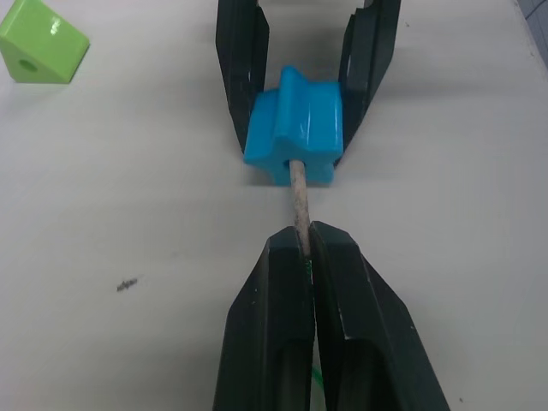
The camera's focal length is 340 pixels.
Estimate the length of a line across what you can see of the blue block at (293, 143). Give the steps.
Real size ≈ 3.7 cm
Opposite edges: (281, 185), (312, 82)
Apparent size = √((312 - 281)² + (185 - 82)²) = 108 px
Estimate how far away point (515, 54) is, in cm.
14.5
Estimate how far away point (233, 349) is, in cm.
6.1
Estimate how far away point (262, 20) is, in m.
0.121
